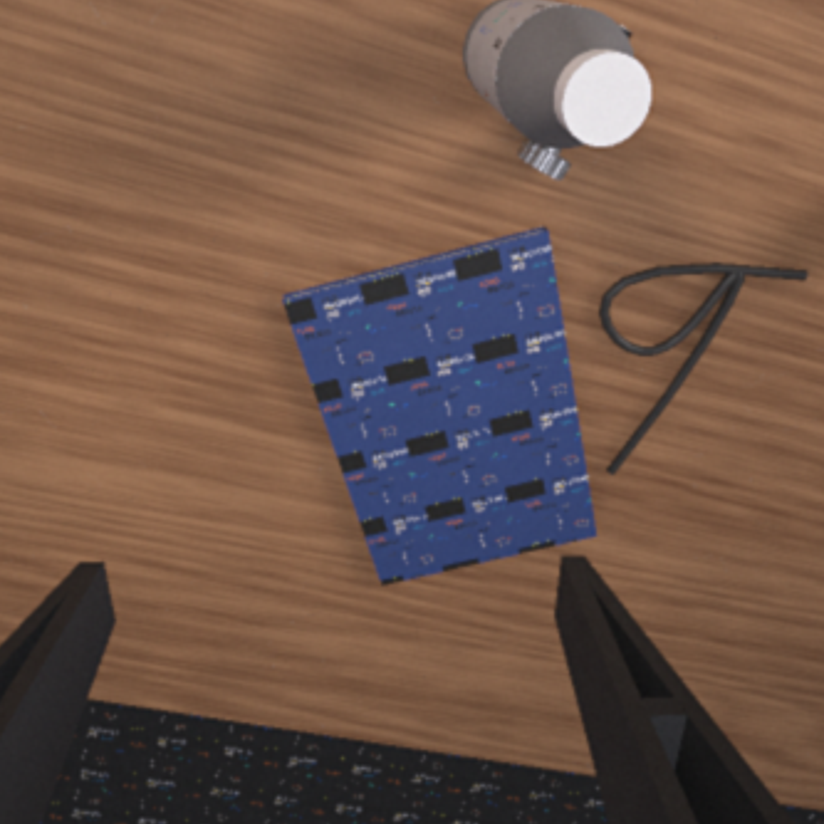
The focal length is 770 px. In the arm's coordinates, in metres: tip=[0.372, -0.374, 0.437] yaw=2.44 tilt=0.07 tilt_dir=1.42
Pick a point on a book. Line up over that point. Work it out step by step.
Book: pixel (451, 404)
Where the gripper would land: (338, 132)
Offset right in the picture ≈ 0.067 m
Offset up in the picture ≈ -0.168 m
Picture right, in the arm's axes = (cos(yaw), sin(yaw)) = (cos(2.44), sin(2.44)) = (-0.764, 0.645)
Picture up, in the arm's axes = (-sin(yaw), cos(yaw)) = (-0.645, -0.764)
Move = offset right · picture right + offset up · picture up = 0.067 · (-0.764, 0.645) + (-0.168) · (-0.645, -0.764) = (0.057, 0.172) m
Target = tip + move = (0.372, -0.374) + (0.057, 0.172) = (0.429, -0.202) m
Length of the move = √(0.057² + 0.172²) = 0.181 m
Already lined up (within 0.02 m)? 0.181 ≥ 0.02, so no
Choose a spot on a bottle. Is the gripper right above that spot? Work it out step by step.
Bottle: pixel (553, 72)
Where the gripper would land: (338, 132)
Offset right in the picture ≈ 0.079 m
Offset up in the picture ≈ 0.046 m
Picture right, in the arm's axes = (cos(yaw), sin(yaw)) = (cos(2.44), sin(2.44)) = (-0.764, 0.645)
Picture up, in the arm's axes = (-sin(yaw), cos(yaw)) = (-0.645, -0.764)
Move = offset right · picture right + offset up · picture up = 0.079 · (-0.764, 0.645) + 0.046 · (-0.645, -0.764) = (-0.090, 0.016) m
Target = tip + move = (0.372, -0.374) + (-0.090, 0.016) = (0.282, -0.358) m
Length of the move = √((-0.090)² + 0.016²) = 0.091 m
Lined up (within 0.02 m)? 0.091 ≥ 0.02, so no
